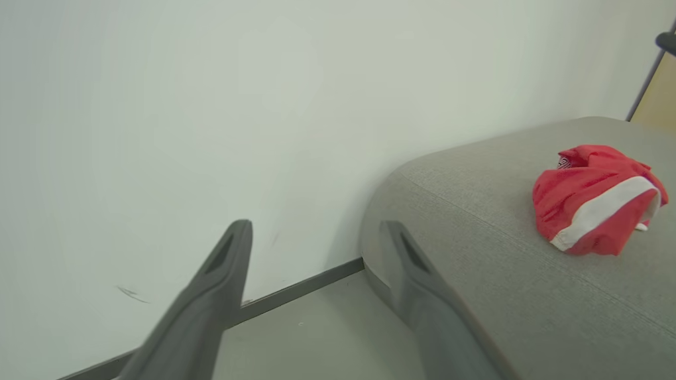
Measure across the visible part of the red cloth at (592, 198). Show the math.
Real size ≈ 15.0 cm
Opposite edges: (551, 242), (632, 158)
Size in pixels = √((632 - 551)² + (242 - 158)²) = 117 px
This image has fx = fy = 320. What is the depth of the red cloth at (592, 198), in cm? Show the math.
Depth = focal length × real size / size in pixels = 320 × 15.0 / 117 = 41.0 cm
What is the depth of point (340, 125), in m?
0.571
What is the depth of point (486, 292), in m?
0.464
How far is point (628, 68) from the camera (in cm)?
130.3
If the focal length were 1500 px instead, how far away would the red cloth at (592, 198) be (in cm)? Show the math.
Depth = focal length × real size / size in pixels = 1500 × 15.0 / 117 = 192.3 cm
